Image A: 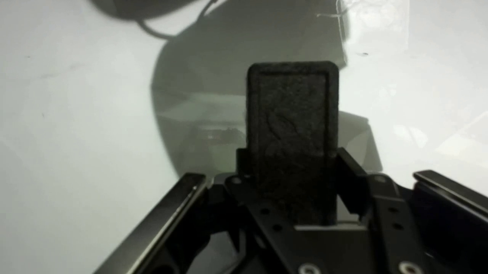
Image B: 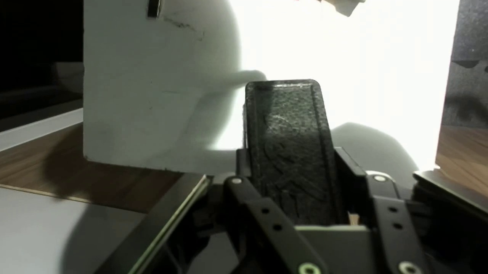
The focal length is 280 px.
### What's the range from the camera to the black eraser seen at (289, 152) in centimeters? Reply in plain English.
From the viewpoint of this photo, the black eraser seen at (289, 152) is 15.7 centimetres away.

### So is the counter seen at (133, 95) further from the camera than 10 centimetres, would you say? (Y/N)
Y

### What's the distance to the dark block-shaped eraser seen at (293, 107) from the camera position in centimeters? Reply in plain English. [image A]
The dark block-shaped eraser seen at (293, 107) has a depth from the camera of 15.8 centimetres.

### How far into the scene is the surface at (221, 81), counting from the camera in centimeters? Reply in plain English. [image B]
The surface at (221, 81) appears at a camera distance of 23.5 centimetres.

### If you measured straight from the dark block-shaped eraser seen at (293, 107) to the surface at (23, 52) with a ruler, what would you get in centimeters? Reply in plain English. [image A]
The estimated distance from the surface at (23, 52) to the dark block-shaped eraser seen at (293, 107) is 36.9 centimetres.

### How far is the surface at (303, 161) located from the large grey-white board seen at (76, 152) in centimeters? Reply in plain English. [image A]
In the real scene, the surface at (303, 161) and the large grey-white board seen at (76, 152) are separated by 23.2 centimetres, point to point.

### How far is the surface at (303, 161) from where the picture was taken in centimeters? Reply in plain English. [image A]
The surface at (303, 161) is at a depth of 15.5 centimetres.

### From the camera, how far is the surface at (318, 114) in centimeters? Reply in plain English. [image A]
Looking through the camera, the surface at (318, 114) is about 15.7 centimetres away.

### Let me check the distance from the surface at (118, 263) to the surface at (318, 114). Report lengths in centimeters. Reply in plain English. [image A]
The segment joining the surface at (118, 263) and the surface at (318, 114) has a length of 12.0 centimetres.

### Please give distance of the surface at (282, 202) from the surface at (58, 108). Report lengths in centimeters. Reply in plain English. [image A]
As the crow flies, the surface at (282, 202) to the surface at (58, 108) is 27.0 centimetres.

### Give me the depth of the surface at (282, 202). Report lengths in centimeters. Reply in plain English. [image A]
The distance between the lens and the surface at (282, 202) is 15.6 centimetres.

